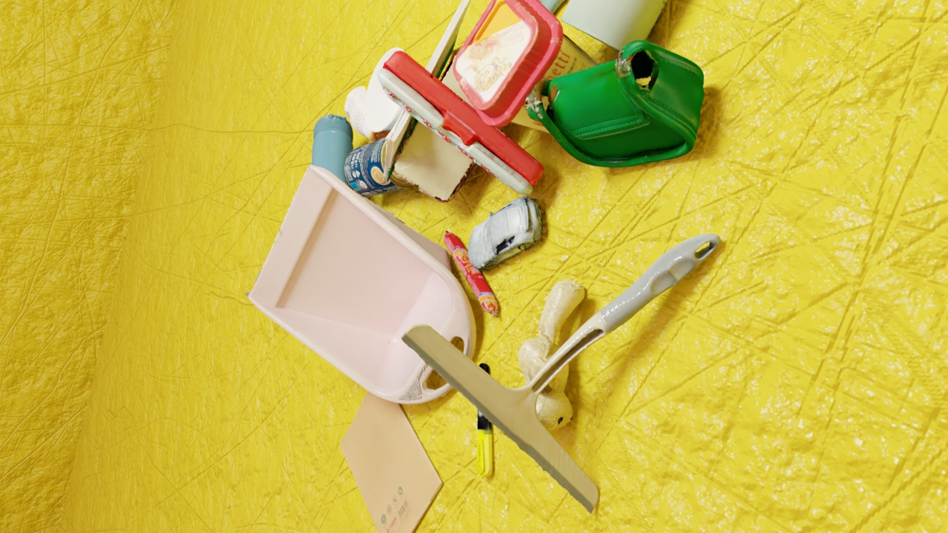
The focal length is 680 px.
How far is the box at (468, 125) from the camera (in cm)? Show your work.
Opposite edges: (384, 63), (533, 187)
Physical size ≈ 20.7 cm
Apparent size = √((533 − 384)² + (187 − 63)²) = 194 px
Depth = focal length × physical size ÷ apparent size = 680 × 20.7 ÷ 194 = 72.6 cm
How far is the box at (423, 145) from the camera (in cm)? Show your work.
Opposite edges: (450, 71), (394, 180)
Physical size ≈ 14.4 cm
Apparent size = √((450 − 394)² + (180 − 71)²) = 123 px
Depth = focal length × physical size ÷ apparent size = 680 × 14.4 ÷ 123 = 79.6 cm
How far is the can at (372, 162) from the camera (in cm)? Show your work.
Opposite edges: (345, 159), (410, 186)
Physical size ≈ 9.9 cm
Apparent size = √((410 − 345)² + (186 − 159)²) = 70 px
Depth = focal length × physical size ÷ apparent size = 680 × 9.9 ÷ 70 = 96.2 cm
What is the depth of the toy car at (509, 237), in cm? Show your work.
Opposite edges: (468, 252), (541, 214)
Physical size ≈ 9.3 cm
Apparent size = √((541 − 468)² + (252 − 214)²) = 82 px
Depth = focal length × physical size ÷ apparent size = 680 × 9.3 ÷ 82 = 77.1 cm
